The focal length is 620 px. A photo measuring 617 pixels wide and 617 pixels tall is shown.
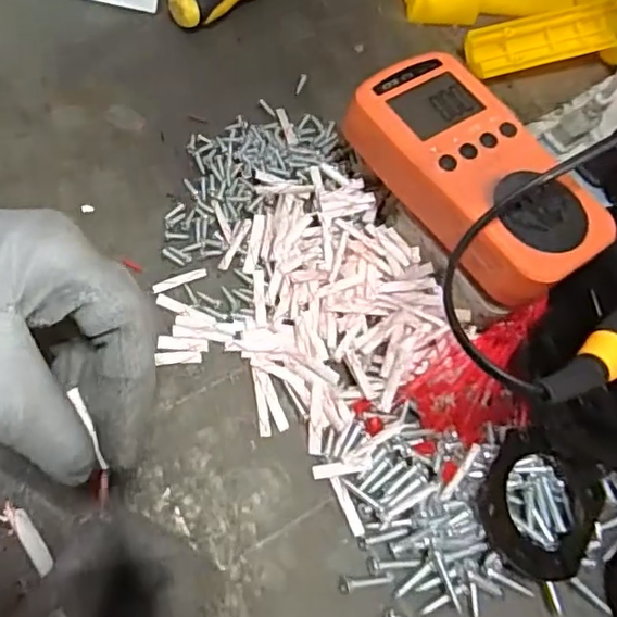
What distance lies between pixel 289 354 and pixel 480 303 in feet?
0.311

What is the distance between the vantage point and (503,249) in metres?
0.285

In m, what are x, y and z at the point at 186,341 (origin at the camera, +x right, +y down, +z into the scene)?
(-0.062, 0.014, 0.304)

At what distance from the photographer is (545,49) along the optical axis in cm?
41.6

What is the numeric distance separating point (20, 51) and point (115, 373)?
0.256 m

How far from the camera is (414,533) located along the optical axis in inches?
11.70

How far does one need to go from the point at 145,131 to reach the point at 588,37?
30.8 cm

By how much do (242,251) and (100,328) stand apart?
0.132 meters

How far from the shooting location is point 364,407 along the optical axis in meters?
0.312

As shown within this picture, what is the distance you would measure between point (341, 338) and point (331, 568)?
3.83 inches

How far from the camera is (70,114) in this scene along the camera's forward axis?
0.333 metres

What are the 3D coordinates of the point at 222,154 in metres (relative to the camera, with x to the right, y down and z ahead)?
(-0.051, -0.090, 0.342)

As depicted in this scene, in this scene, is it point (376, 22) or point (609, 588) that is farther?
point (376, 22)

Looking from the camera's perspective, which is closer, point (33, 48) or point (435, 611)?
point (435, 611)

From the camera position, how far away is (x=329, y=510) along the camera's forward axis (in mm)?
297

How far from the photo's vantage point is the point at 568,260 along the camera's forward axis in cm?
28.9

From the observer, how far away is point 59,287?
0.194 m

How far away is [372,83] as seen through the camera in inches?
12.01

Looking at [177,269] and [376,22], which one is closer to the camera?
[177,269]

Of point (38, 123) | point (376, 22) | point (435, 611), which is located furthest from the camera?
point (376, 22)

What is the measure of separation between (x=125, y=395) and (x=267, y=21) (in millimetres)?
296

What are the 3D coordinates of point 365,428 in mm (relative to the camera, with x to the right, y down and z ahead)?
(23, 51, 308)

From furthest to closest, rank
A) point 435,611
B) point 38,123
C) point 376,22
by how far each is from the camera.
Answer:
point 376,22 > point 38,123 > point 435,611
